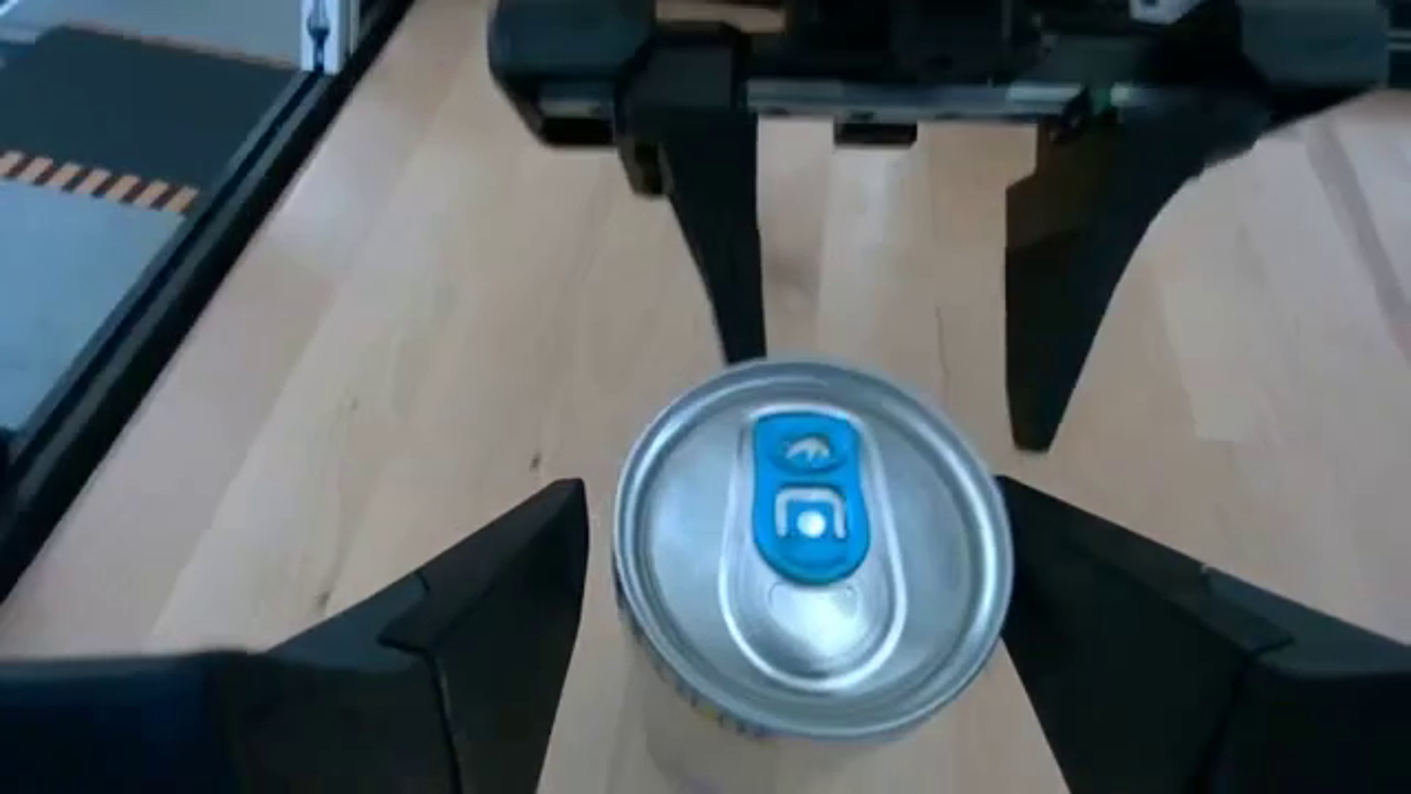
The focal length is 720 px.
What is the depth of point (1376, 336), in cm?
28.4
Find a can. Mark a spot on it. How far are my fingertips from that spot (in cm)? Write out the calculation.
Where the fingertips would meet: at (772, 520), depth ≈ 10.9 cm
Can: at (816, 554), depth ≈ 8.6 cm
Ahead = object depth − fingertip depth = 8.6 − 10.9 = -2.3 cm
Right of the fingertips ≈ 0.3 cm
Down from the fingertips ≈ 0.0 cm
Total distance = √(ahead² + right² + down²) = √((-2.3)² + 0.3² + 0.0²) = 2.3 cm
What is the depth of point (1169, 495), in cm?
24.1
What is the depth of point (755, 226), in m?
0.152
